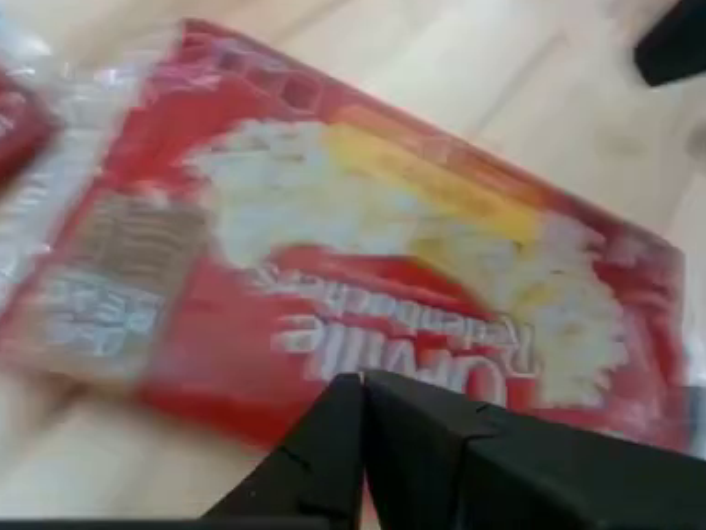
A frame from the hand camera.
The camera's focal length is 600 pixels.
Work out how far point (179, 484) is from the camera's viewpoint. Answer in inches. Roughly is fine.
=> The depth is 5in.
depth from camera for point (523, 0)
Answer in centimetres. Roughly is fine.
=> Roughly 29cm.
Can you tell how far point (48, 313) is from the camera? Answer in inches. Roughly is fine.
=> Approximately 5in.
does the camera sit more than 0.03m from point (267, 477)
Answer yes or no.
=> Yes
